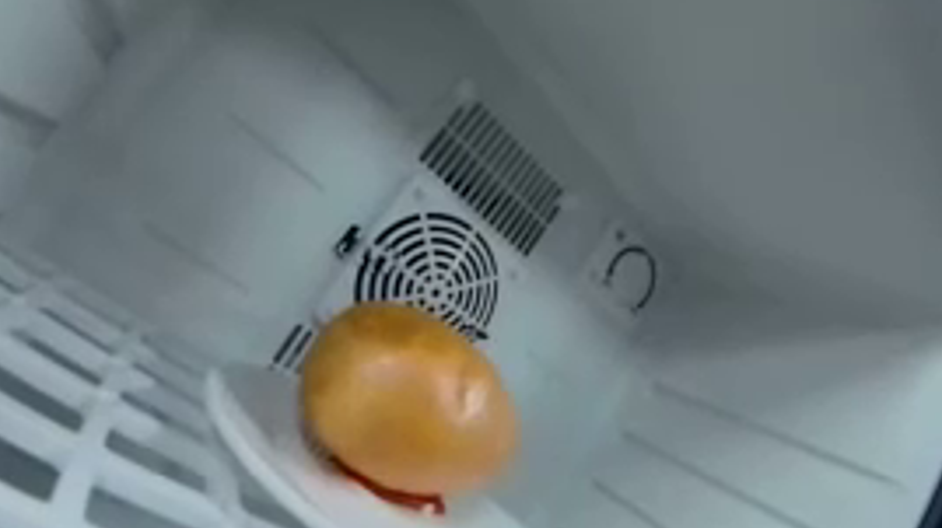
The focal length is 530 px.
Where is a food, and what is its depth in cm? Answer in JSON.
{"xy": [407, 403], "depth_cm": 15.5}
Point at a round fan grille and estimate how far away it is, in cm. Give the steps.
Pixel: (432, 260)
Opposite edges: (370, 244), (496, 287)
Span in pixels = √((496 − 370)² + (287 − 244)²) = 133 px
Real span ≈ 7.4 cm
Distance = focal length × real span / span in pixels = 530 × 7.4 / 133 = 29.5 cm
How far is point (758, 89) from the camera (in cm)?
20.5
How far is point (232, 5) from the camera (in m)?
0.197
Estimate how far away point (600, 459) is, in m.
0.354
